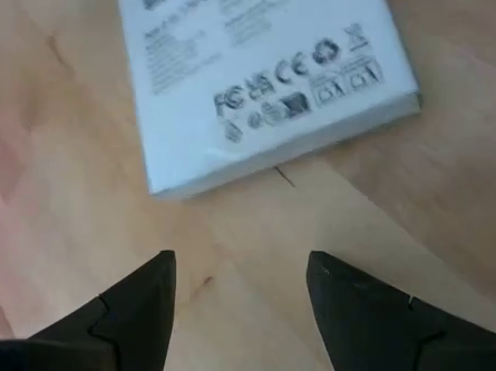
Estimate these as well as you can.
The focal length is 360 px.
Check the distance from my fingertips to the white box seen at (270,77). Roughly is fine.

0.06 meters.

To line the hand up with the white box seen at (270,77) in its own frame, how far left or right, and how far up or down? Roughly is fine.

0.01 meters to the right; 0.05 meters up.

